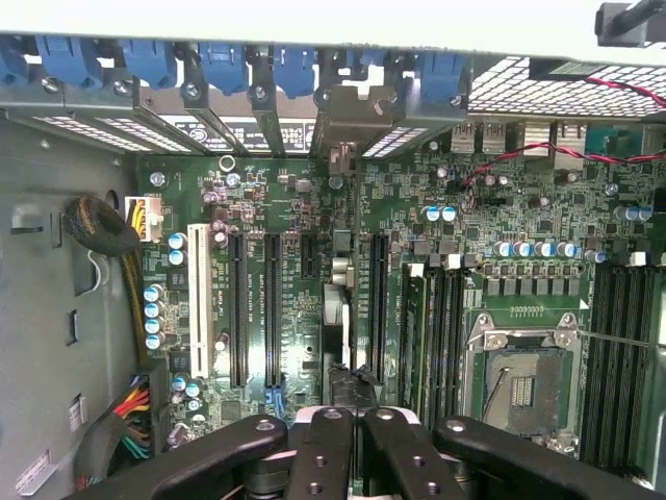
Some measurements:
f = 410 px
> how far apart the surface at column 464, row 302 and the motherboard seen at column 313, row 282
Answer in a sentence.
Measured in 3D, the distance from the surface at column 464, row 302 to the motherboard seen at column 313, row 282 is 3.7 inches.
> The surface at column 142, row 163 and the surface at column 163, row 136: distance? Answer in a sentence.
From the surface at column 142, row 163 to the surface at column 163, row 136 it is 2.6 inches.
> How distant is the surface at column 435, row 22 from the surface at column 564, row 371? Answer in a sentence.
The vector from the surface at column 564, row 371 to the surface at column 435, row 22 has a length of 9.8 inches.
